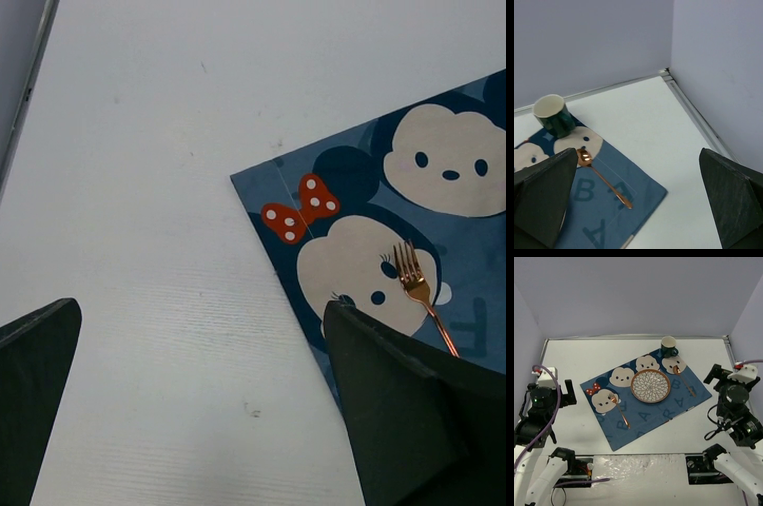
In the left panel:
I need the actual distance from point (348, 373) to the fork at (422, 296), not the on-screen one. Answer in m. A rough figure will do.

0.31m

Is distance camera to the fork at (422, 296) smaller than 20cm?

No

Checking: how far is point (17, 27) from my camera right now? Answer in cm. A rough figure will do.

Estimated at 47cm.

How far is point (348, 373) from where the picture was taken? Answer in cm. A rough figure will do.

Its depth is about 12cm.

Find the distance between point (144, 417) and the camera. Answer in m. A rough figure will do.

About 0.36m from the camera.

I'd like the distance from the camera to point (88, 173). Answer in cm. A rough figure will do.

Point (88, 173) sits about 43cm away.

